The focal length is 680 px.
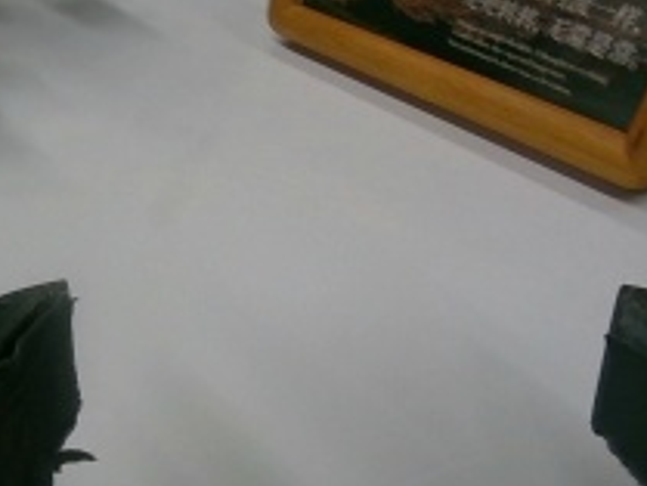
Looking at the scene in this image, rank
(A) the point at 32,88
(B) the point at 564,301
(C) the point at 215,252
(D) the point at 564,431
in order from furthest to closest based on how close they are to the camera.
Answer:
(A) the point at 32,88
(C) the point at 215,252
(B) the point at 564,301
(D) the point at 564,431

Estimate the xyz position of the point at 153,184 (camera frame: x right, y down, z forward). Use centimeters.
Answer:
(-6.1, -2.1, 23.7)

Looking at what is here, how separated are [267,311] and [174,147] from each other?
0.299 ft

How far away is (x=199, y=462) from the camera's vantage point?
0.158 metres

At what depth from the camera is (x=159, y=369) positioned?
0.179m

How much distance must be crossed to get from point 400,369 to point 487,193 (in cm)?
7.5

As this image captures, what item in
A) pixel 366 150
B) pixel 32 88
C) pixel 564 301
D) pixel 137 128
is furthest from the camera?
pixel 32 88

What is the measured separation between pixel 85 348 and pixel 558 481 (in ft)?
0.417

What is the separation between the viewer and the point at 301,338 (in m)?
0.184

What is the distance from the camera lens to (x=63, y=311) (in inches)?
3.43

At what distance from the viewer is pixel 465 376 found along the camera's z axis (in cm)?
17.2

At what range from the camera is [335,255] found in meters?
0.206

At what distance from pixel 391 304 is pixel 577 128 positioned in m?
0.081

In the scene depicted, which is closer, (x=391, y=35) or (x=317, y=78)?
(x=391, y=35)

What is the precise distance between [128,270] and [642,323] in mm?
157

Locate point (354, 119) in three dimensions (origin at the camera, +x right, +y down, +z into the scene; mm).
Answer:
(11, -46, 257)

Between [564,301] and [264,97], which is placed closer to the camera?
[564,301]

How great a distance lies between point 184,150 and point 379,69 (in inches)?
3.10

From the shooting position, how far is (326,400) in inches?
6.65

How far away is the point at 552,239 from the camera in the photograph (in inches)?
8.08

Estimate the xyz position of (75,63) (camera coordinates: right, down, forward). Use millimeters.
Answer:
(-113, -82, 305)

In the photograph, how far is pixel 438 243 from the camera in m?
0.207

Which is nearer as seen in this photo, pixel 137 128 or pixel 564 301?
pixel 564 301
